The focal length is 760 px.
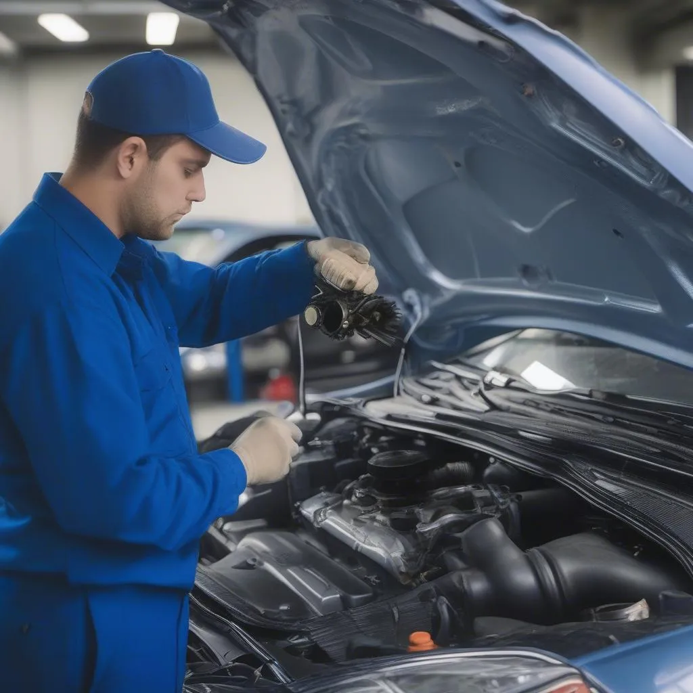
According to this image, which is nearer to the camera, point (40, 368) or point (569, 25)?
point (40, 368)

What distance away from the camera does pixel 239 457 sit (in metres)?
1.24

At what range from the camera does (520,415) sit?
1938 millimetres

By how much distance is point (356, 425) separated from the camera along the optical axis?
2.35 metres

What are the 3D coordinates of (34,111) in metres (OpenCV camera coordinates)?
(-3.11, -2.35, 7.55)

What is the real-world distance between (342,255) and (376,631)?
73cm

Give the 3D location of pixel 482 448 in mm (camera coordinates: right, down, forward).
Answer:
(315, 235, 1746)

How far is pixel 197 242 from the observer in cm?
515

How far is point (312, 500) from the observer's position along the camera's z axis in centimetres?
205

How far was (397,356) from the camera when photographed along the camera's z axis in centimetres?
262

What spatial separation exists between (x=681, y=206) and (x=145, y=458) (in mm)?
956

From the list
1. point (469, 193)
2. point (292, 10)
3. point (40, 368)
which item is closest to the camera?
point (40, 368)

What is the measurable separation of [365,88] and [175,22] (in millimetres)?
6227

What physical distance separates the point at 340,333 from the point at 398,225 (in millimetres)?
708

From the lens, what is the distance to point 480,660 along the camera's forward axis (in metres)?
1.06

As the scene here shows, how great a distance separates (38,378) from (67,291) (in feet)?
0.43

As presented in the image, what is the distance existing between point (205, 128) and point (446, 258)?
1108 millimetres

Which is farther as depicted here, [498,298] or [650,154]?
[498,298]

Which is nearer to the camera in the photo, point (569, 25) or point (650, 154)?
point (650, 154)

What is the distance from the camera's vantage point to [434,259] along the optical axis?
224 centimetres

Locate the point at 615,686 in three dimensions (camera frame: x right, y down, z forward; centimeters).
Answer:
(35, 44, 98)

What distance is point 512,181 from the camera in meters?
1.72

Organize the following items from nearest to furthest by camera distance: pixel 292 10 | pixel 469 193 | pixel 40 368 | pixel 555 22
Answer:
1. pixel 40 368
2. pixel 292 10
3. pixel 469 193
4. pixel 555 22
